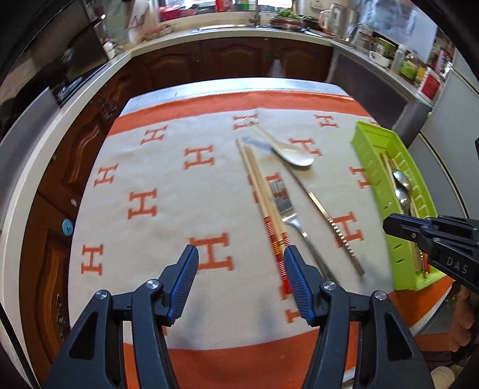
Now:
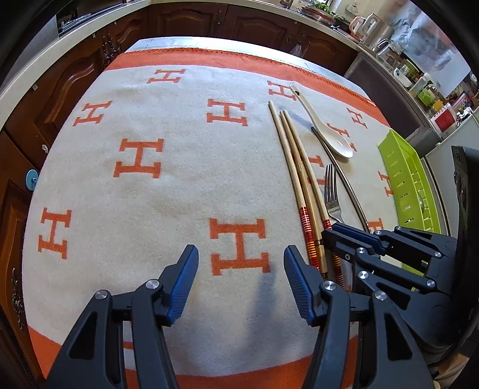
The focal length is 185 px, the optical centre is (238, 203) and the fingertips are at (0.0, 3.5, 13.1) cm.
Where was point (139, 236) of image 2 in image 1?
[146, 254]
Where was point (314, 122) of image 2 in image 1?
[272, 144]
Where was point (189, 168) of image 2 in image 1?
[174, 205]
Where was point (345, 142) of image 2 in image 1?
[305, 151]
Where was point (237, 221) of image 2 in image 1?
[208, 236]
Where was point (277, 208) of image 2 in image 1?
[238, 223]
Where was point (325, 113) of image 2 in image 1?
[288, 130]
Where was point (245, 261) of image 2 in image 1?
[214, 264]
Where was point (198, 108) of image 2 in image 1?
[178, 159]
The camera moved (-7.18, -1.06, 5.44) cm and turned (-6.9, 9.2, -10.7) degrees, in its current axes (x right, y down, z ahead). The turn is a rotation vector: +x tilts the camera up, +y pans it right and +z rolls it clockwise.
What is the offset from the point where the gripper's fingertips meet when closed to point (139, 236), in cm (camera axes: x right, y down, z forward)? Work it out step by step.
In image 1: (146, 254)
Lens distortion: too large to triangulate
Depth ≈ 12.5 cm
Right of the camera ≈ -7.6 cm
Down from the camera ≈ 2.6 cm
From the fingertips = (right, down, depth) - fingertips = (-7.6, 2.6, 12.5) - (0.0, 3.5, 13.1) = (-7.6, -0.9, -0.6) cm
Would closing now pinch that exact spot? no
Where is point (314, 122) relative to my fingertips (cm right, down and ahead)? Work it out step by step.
In image 1: (272, 144)
Lens distortion: too large to triangulate
Depth ≈ 20.8 cm
Right of the camera ≈ 9.8 cm
Down from the camera ≈ -10.4 cm
From the fingertips = (right, down, depth) - fingertips = (9.8, -10.4, 20.8) - (0.0, 3.5, 13.1) = (9.8, -13.9, 7.7) cm
Would closing now pinch that exact spot? no
